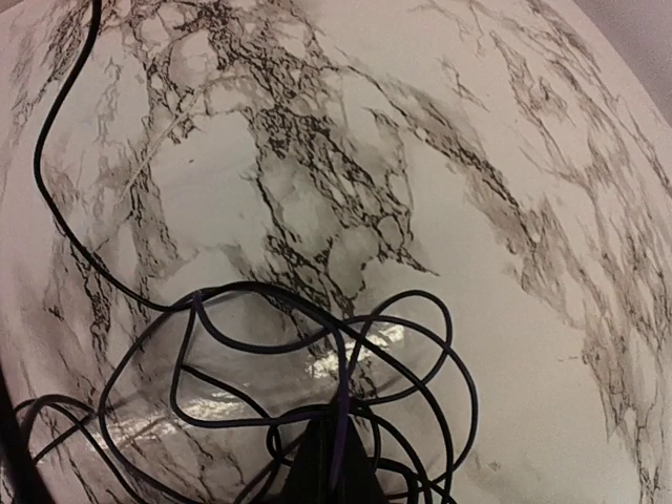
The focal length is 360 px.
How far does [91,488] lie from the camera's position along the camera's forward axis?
87 mm

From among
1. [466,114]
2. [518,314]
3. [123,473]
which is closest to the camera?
[123,473]

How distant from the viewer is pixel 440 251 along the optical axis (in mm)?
129

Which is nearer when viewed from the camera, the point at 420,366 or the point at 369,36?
the point at 420,366

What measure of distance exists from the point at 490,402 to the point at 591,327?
6.4 cm

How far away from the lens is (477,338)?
0.121m

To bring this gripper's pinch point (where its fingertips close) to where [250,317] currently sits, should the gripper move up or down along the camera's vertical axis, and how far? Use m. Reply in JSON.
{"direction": "up", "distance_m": 0.030}

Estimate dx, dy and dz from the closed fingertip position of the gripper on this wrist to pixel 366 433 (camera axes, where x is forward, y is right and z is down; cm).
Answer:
(1.3, 1.2, 0.8)

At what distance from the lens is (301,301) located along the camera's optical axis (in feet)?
0.385

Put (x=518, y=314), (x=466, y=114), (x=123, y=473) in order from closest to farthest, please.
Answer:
(x=123, y=473), (x=518, y=314), (x=466, y=114)

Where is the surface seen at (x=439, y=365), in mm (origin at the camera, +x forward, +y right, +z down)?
(117, 39, 40)

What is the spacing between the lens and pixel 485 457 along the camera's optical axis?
0.354 ft

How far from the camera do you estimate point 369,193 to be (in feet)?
0.435

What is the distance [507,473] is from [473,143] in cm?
13.7

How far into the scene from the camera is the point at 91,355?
10.2 cm

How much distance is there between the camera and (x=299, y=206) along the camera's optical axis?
0.418 ft

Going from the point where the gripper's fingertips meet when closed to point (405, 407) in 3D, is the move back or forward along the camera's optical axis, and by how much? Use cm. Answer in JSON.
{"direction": "forward", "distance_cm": 1.7}

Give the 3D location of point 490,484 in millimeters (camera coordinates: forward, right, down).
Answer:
(105, 60, 87)

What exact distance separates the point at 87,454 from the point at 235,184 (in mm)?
111

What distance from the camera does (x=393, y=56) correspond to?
158 mm

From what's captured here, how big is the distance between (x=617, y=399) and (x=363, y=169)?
158 millimetres

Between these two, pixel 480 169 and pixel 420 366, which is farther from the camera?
pixel 480 169

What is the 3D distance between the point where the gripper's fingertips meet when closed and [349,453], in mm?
20

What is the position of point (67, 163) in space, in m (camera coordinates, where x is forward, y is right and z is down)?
(0.121, -0.108, -0.036)

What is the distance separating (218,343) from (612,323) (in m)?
0.170

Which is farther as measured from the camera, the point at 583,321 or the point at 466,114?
the point at 466,114

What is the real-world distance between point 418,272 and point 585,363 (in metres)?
0.089
